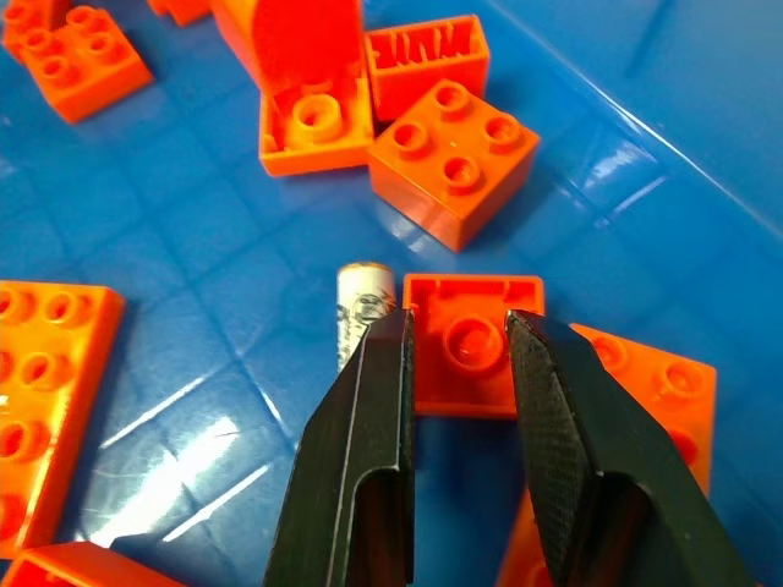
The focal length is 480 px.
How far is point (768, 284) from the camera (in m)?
0.119
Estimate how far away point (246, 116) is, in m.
0.156
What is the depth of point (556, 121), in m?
0.145
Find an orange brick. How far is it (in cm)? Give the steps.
Location: (58, 327)
Edges: (61, 285), (61, 505)
Size in the image = 505 − 285 = 220 px
Actual size ≈ 5.3 cm
Distance = focal length × actual size / size in the image = 480 × 5.3 / 220 = 11.6 cm
